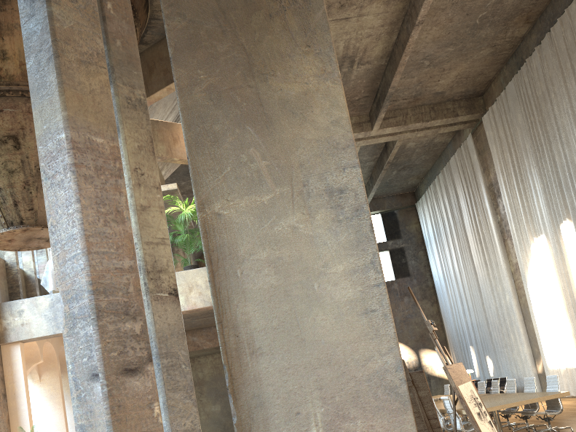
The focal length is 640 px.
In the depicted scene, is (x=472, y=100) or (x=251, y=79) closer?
(x=251, y=79)

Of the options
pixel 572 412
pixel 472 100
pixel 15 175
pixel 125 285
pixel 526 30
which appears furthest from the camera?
pixel 472 100

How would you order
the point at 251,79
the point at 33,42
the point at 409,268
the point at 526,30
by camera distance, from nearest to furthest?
the point at 33,42
the point at 251,79
the point at 526,30
the point at 409,268

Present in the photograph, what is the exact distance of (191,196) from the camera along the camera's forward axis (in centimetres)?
2231

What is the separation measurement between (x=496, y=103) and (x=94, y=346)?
17.7 metres

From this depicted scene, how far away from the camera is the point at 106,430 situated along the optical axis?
3.00 metres

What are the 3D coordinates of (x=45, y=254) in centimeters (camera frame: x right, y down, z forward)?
(-540, 87, 1435)

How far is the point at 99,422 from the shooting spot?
9.97 feet

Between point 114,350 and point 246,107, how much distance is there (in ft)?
6.21

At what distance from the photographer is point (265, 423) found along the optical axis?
12.3 feet

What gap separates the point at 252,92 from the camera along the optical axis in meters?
4.35

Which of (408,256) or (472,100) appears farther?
(408,256)

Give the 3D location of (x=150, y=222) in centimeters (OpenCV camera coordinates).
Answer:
(-112, 6, 529)

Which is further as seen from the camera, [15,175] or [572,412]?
[572,412]

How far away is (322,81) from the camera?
4389mm

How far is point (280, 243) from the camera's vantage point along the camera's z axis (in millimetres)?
4066

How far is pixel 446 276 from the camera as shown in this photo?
84.5 feet

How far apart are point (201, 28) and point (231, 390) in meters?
2.40

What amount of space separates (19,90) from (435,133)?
1639 centimetres

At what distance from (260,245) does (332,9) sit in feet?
36.9

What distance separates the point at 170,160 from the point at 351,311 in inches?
292

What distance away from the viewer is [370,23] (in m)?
15.1

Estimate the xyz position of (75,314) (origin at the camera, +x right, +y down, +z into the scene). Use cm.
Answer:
(-108, 50, 324)
